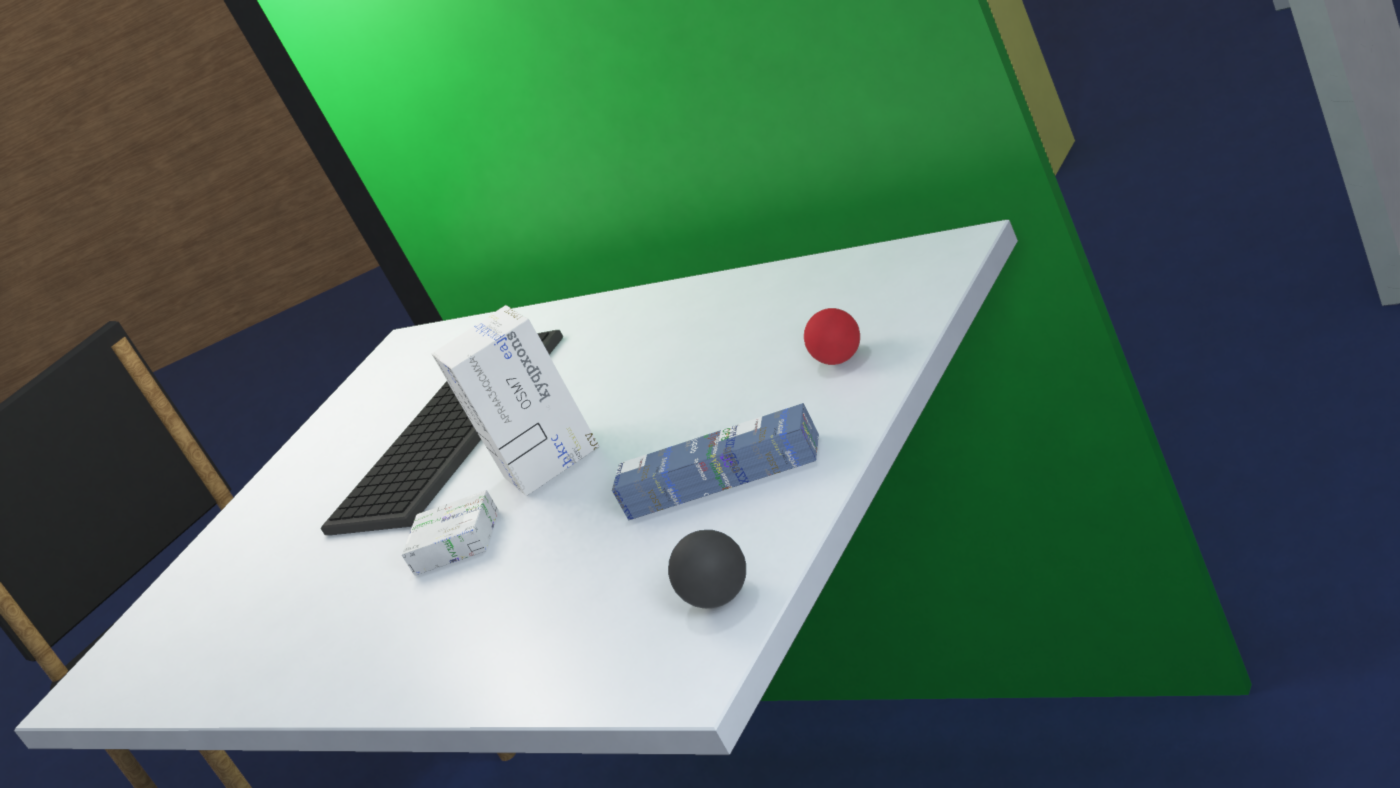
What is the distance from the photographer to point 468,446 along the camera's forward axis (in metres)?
2.018

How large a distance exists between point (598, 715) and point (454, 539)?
37.6 centimetres

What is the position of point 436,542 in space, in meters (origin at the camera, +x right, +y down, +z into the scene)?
(-0.262, 0.148, 1.811)

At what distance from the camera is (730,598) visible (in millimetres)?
1526

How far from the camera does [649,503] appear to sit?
172.5 centimetres

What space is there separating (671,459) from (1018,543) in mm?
774

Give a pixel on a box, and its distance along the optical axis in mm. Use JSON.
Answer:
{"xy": [716, 462], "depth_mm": 1692}

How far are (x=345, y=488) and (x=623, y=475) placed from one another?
1.600ft

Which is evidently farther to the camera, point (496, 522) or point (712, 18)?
point (712, 18)

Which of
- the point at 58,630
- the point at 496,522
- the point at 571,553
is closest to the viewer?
the point at 571,553

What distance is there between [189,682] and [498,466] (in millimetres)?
382

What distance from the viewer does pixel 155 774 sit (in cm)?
338.6

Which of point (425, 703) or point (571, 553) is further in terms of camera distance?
point (571, 553)

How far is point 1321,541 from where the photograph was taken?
99.17 inches

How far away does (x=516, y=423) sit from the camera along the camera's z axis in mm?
1848

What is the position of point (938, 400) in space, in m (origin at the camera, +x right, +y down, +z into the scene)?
(0.296, 0.008, 2.257)

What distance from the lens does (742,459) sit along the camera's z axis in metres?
1.687

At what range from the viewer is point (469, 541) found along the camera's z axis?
1806mm
